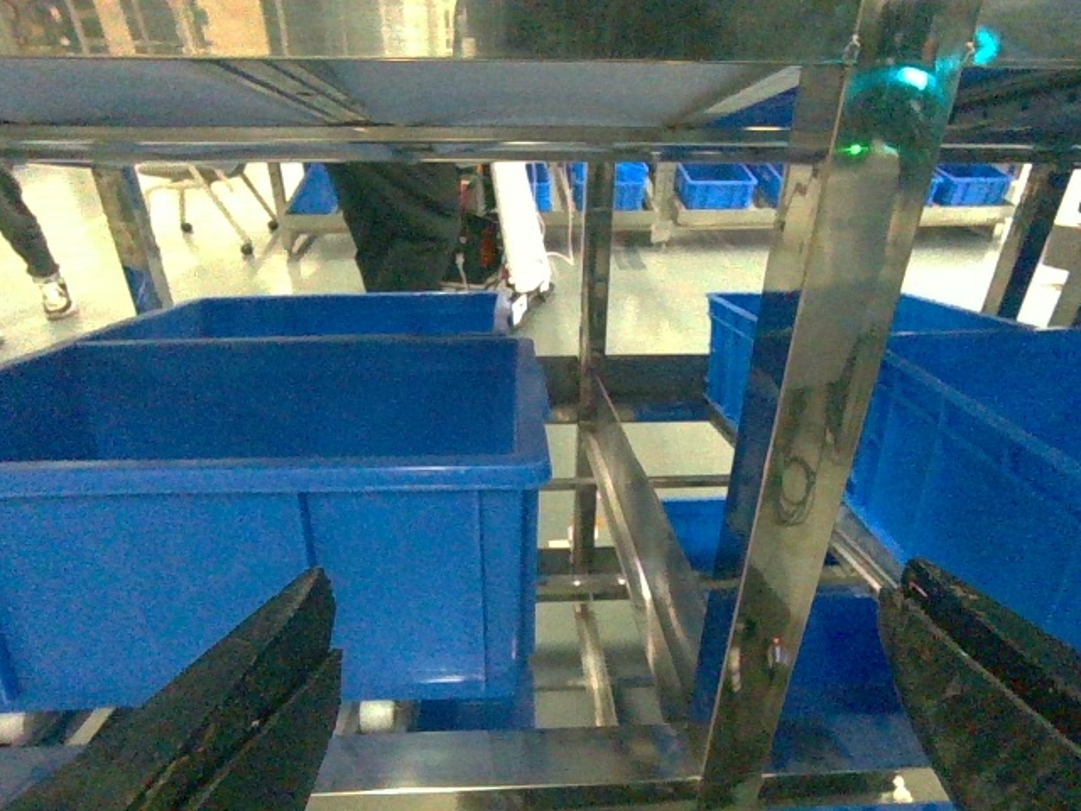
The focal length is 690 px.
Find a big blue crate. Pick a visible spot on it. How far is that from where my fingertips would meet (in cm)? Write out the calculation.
Where the fingertips would meet: at (616, 577), depth ≈ 10.0 cm
Big blue crate: at (223, 325), depth ≈ 101.6 cm
Ahead = object depth - fingertip depth = 101.6 - 10.0 = 91.6 cm
Right of the fingertips ≈ -50.6 cm
Down from the fingertips ≈ -16.8 cm
Distance = sqrt(ahead^2 + right^2 + down^2) = sqrt(91.6^2 + (-50.6)^2 + (-16.8)^2) = 106.0 cm
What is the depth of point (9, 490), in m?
0.37
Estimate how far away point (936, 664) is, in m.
0.09
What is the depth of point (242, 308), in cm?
101.4
